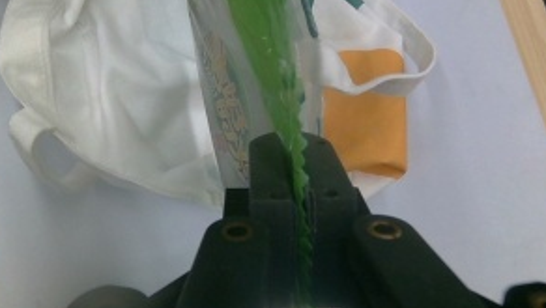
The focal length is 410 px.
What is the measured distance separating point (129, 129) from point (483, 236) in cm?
30.8

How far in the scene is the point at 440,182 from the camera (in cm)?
36.4

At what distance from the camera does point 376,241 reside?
70 millimetres

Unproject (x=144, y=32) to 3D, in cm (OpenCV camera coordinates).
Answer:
(-9.9, -9.4, 30.6)

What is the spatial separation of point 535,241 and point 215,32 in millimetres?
368

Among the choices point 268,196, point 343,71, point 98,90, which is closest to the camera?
point 268,196

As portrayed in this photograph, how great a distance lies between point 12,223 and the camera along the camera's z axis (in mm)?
298

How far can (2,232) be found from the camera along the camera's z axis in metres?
0.30

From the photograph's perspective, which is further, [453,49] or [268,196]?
[453,49]

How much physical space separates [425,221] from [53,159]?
1.016ft

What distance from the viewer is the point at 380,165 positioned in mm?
312

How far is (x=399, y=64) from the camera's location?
32.9 cm

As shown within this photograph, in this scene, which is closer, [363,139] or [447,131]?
[363,139]

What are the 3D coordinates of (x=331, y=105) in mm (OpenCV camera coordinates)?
(47, -39, 327)

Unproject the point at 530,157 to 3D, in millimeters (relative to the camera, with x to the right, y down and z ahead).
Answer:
(236, 3, 384)

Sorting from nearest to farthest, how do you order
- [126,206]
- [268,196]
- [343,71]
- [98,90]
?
[268,196]
[343,71]
[98,90]
[126,206]

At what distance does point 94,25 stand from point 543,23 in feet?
1.44

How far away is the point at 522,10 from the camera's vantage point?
0.43 meters

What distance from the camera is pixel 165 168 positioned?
0.32m

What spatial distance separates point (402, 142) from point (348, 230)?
0.25 metres

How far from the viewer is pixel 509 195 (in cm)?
37.4

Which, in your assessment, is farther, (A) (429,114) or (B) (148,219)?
(A) (429,114)

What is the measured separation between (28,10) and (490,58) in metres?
0.39
